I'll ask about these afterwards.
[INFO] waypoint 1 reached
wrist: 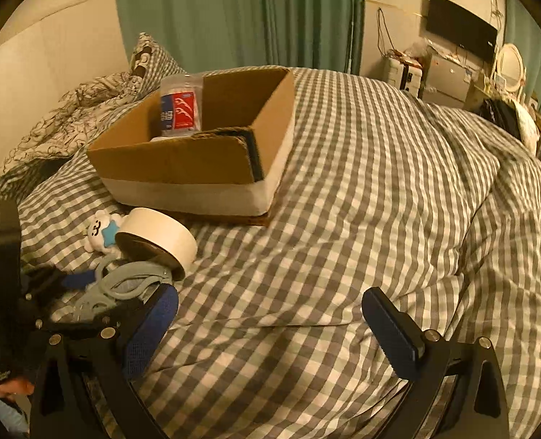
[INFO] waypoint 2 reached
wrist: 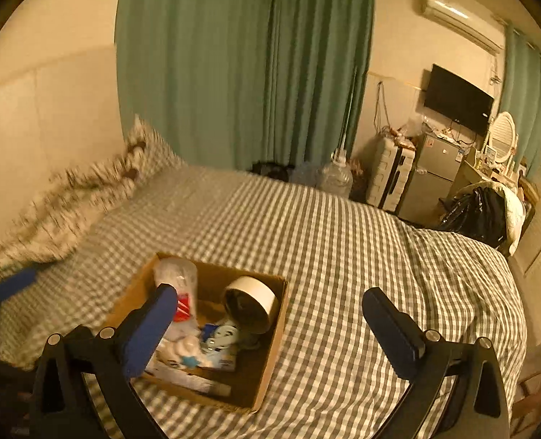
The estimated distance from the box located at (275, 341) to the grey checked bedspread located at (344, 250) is 294 millimeters.
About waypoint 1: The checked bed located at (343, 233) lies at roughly 217 millimeters from the camera.
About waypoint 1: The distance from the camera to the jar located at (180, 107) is 249 millimeters.
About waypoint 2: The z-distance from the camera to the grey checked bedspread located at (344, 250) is 469 millimeters.
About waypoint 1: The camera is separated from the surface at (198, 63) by 1046 millimeters.
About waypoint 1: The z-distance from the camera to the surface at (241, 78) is 269 millimeters.
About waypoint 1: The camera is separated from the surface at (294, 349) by 141 millimeters.
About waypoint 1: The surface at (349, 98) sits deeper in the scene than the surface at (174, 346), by 244 millimeters.
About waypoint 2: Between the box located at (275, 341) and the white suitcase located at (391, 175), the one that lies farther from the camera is the white suitcase.
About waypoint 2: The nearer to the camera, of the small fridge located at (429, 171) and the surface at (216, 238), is the surface at (216, 238).
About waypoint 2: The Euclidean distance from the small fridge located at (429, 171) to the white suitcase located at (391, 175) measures 356 millimeters.
